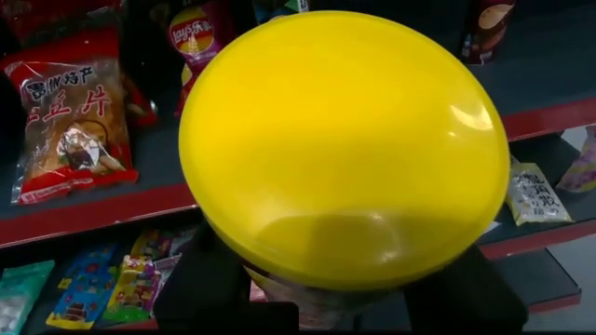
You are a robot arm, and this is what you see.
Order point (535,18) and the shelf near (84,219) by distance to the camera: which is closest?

The shelf near (84,219).

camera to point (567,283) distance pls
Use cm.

105.7 cm.

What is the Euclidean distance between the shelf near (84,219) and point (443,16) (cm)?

75.7 cm.

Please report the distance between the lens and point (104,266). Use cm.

81.5 cm.

